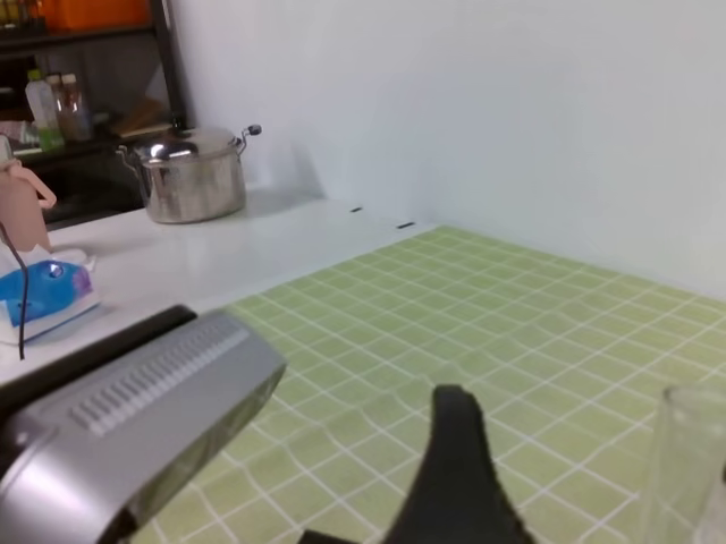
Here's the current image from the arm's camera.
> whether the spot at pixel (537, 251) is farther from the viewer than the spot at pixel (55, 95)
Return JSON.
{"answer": false}
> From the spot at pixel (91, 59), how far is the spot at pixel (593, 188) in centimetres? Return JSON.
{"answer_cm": 135.8}
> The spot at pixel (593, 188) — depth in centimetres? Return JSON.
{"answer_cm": 84.8}
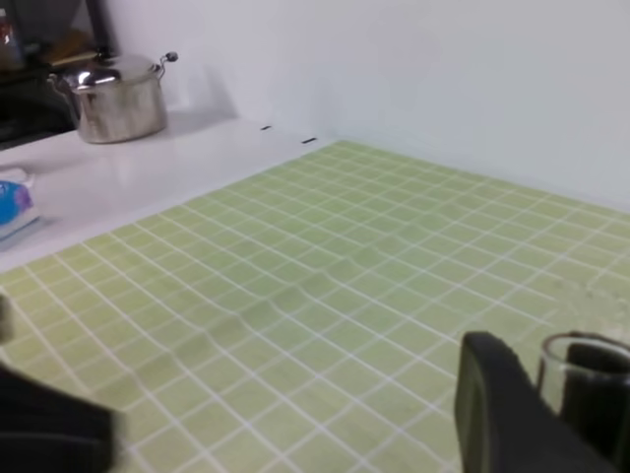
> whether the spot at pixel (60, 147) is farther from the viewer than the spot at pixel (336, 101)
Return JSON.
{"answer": true}
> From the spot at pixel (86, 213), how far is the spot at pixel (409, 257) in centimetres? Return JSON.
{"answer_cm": 50.1}
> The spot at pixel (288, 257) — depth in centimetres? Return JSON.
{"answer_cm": 71.6}
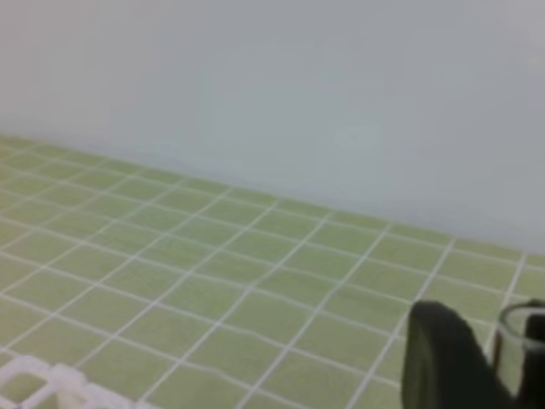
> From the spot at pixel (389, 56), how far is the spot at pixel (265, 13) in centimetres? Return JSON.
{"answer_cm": 10.2}
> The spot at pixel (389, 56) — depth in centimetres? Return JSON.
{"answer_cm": 49.5}
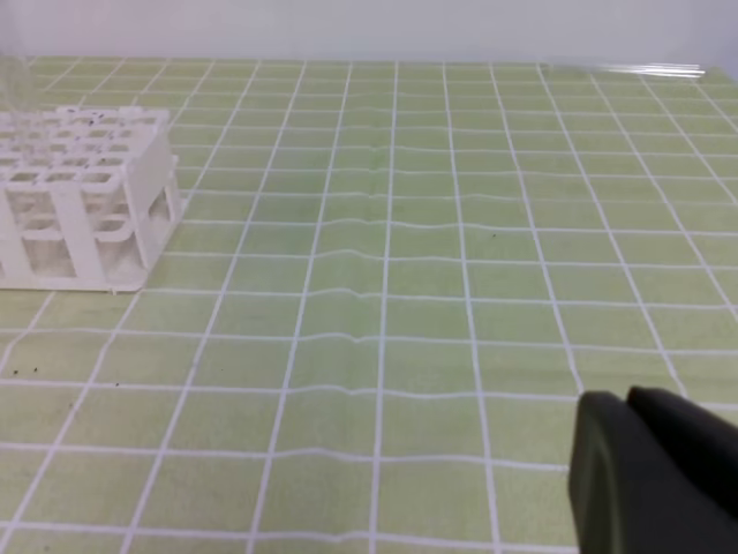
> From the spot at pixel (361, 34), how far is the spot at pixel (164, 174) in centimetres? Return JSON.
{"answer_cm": 38.5}
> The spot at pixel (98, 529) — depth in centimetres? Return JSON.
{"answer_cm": 27.3}
